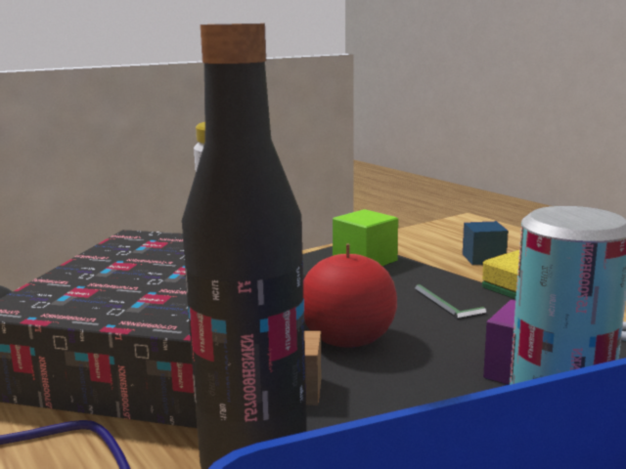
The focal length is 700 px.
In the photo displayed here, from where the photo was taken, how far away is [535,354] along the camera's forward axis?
356 mm

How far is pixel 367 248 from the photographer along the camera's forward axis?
2.175ft

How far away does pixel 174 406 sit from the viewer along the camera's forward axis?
416 mm

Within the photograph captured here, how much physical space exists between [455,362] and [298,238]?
20.0 cm

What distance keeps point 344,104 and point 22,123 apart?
451 millimetres

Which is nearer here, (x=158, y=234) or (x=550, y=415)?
(x=550, y=415)

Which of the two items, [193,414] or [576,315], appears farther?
[193,414]

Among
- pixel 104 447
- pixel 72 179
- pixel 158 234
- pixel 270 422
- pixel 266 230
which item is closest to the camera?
pixel 266 230

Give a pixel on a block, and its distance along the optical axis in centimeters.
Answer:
(367, 235), 65.9 centimeters

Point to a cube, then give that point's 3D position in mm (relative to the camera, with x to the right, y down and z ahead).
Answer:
[483,241], at (165, 7, 680)

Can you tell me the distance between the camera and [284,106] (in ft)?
3.205

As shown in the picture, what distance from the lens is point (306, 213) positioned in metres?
1.041

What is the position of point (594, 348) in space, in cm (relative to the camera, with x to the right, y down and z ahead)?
(13.8, 5.6, 34.4)

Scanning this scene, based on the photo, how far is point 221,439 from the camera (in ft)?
1.175

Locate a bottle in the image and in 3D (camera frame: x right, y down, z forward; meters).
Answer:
[243, 259], at (-0.033, 0.012, 0.327)

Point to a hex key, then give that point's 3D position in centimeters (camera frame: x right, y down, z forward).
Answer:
[448, 307], at (11.0, 5.9, 57.3)

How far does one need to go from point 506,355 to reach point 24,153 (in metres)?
0.594

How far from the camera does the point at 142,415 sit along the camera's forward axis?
0.424 meters

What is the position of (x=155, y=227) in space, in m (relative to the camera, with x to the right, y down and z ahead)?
(-0.205, -0.009, 0.910)

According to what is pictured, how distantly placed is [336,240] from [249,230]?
14.56 inches

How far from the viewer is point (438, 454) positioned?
0.285 metres
